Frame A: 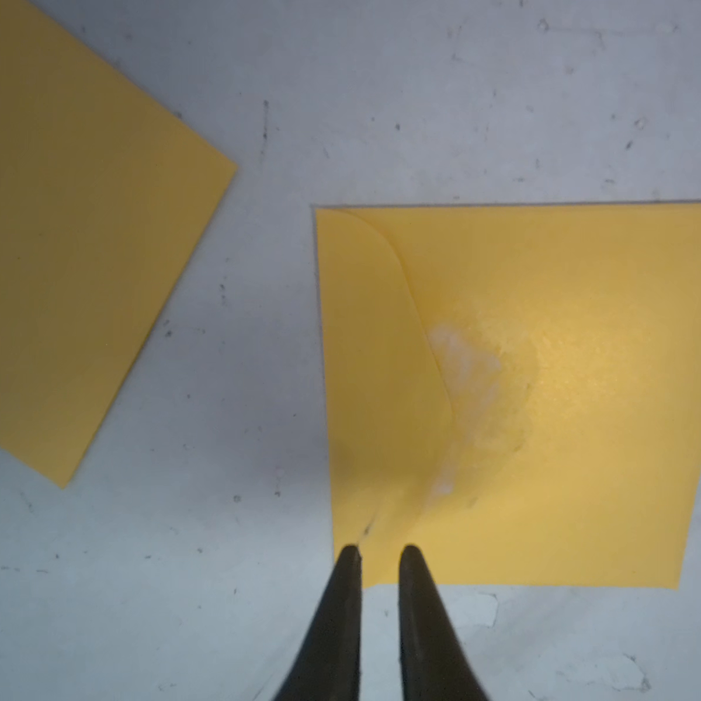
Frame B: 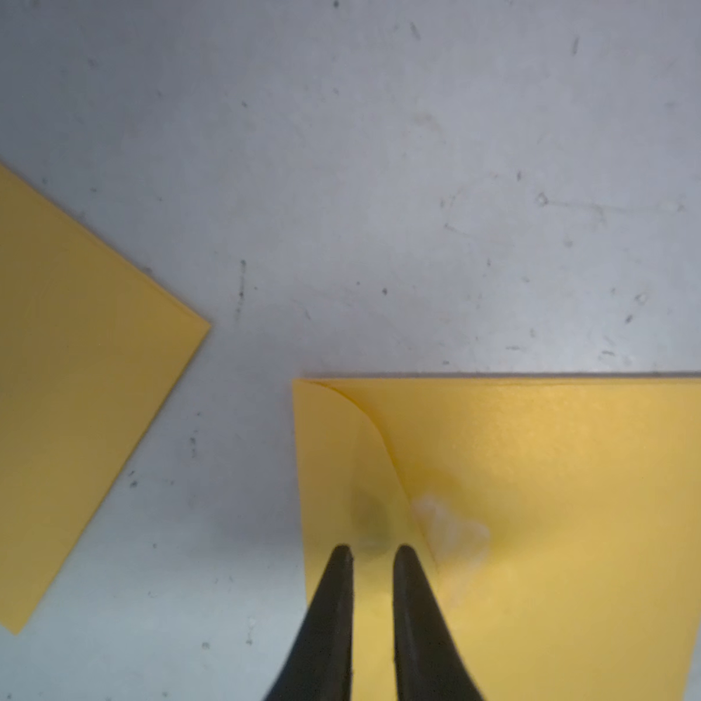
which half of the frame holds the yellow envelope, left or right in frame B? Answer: left
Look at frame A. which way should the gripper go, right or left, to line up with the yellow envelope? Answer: right
